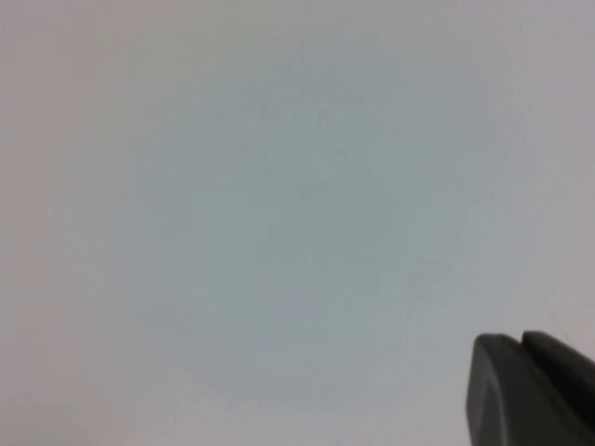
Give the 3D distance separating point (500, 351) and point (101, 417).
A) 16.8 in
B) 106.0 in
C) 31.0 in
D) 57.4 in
A)
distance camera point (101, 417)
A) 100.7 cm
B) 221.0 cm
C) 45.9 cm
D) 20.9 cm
C)
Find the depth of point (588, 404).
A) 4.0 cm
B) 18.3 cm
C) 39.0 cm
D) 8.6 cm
D)
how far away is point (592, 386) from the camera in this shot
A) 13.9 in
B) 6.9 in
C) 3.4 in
C)
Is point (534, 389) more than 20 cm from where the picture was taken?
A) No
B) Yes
A)
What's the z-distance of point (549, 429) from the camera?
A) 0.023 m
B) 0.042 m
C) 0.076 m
C)
